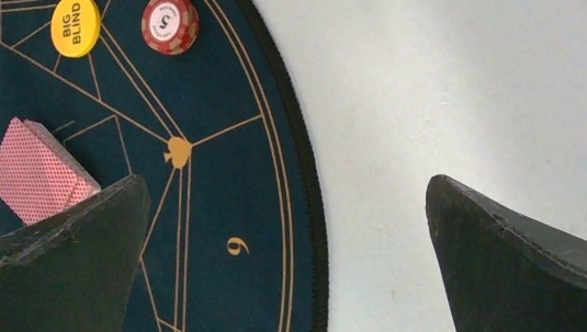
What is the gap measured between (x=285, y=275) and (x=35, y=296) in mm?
216

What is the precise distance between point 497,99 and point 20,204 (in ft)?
1.161

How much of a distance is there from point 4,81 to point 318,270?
32.1cm

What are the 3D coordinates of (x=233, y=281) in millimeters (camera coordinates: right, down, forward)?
(-39, 74, 311)

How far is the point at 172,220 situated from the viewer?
1.085 feet

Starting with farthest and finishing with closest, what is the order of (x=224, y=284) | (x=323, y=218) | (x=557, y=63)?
1. (x=224, y=284)
2. (x=323, y=218)
3. (x=557, y=63)

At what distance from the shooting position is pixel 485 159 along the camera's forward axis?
0.250 metres

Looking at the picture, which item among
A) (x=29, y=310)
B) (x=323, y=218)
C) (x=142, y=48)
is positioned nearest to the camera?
(x=29, y=310)

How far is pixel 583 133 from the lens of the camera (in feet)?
0.756

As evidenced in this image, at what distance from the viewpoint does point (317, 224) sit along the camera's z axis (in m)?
0.287

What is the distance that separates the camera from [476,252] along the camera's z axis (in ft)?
0.364

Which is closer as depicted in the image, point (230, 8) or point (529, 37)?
point (529, 37)

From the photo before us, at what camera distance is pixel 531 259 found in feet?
0.282

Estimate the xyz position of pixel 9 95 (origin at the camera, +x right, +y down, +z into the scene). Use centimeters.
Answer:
(-24.6, -6.1, 40.0)

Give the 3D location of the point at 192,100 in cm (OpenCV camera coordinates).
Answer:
(-6.9, -4.5, 32.0)

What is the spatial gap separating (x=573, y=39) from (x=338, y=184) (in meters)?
0.144

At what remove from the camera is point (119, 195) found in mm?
126

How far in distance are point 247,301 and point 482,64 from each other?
0.654 ft

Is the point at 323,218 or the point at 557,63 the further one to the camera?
the point at 323,218

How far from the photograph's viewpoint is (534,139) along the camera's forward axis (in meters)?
0.239

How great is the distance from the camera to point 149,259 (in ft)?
1.118

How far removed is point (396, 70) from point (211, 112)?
0.124 m

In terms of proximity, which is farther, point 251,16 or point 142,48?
point 142,48
